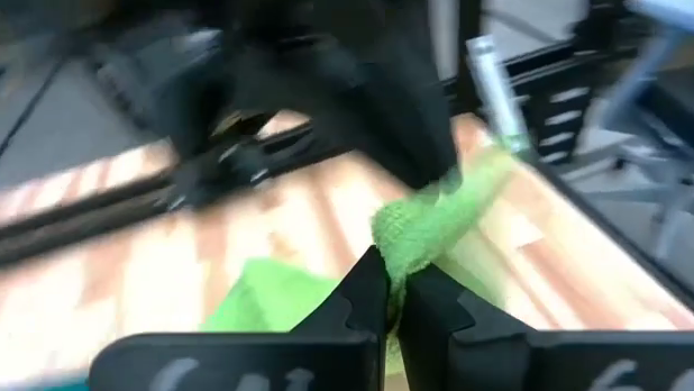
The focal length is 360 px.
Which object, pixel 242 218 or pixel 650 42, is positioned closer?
pixel 242 218

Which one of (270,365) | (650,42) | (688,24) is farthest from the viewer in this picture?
(650,42)

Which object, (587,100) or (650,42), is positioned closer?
(587,100)

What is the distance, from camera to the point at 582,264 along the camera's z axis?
1.077 feet

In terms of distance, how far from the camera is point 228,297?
364mm

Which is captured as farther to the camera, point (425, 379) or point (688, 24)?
point (688, 24)

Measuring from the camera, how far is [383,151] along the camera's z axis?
4.64 inches

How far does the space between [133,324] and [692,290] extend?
51.1 centimetres

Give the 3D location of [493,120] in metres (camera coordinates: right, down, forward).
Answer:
(0.192, -0.098, 0.472)

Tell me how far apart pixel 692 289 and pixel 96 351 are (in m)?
0.540

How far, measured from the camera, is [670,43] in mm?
765

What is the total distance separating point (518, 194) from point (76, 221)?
55.4 centimetres

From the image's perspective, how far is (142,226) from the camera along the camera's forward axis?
0.473 metres

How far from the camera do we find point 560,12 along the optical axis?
259.3cm

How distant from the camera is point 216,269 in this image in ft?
1.314

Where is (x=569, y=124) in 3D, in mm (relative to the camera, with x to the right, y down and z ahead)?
(367, -117, 588)

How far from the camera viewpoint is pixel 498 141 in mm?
471

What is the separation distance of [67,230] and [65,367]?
0.193 meters

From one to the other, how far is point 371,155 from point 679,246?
1.566 m

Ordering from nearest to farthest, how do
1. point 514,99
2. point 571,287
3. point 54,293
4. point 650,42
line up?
point 571,287 → point 54,293 → point 514,99 → point 650,42

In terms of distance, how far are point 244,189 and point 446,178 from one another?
40.8cm

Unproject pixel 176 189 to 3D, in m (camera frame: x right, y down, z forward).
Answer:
(-0.219, -0.008, 0.471)

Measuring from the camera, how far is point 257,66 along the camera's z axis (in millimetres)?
114
